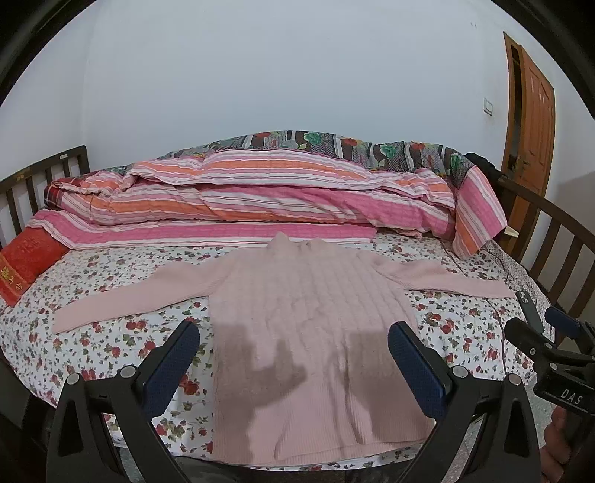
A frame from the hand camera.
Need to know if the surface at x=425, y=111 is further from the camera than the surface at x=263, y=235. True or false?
True
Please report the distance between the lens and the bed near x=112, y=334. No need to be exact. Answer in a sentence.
The photo places the bed near x=112, y=334 at a depth of 288 millimetres.
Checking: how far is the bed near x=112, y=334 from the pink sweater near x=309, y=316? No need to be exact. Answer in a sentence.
The pink sweater near x=309, y=316 lies at a distance from the bed near x=112, y=334 of about 354 millimetres.
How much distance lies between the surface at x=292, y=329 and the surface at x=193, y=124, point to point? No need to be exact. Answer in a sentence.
The straight-line distance between the surface at x=292, y=329 and the surface at x=193, y=124 is 888 millimetres.
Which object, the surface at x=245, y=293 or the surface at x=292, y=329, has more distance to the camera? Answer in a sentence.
For the surface at x=245, y=293 versus the surface at x=292, y=329, the deeper object is the surface at x=245, y=293.
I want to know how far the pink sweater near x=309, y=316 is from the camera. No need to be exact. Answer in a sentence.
The pink sweater near x=309, y=316 lies at roughly 374 millimetres from the camera.
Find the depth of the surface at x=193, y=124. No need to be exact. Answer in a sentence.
Seen from the camera, the surface at x=193, y=124 lies at a depth of 763 millimetres.
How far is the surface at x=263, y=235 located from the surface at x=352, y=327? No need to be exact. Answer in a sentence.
Taking depth into account, the surface at x=263, y=235 and the surface at x=352, y=327 are 358 millimetres apart.
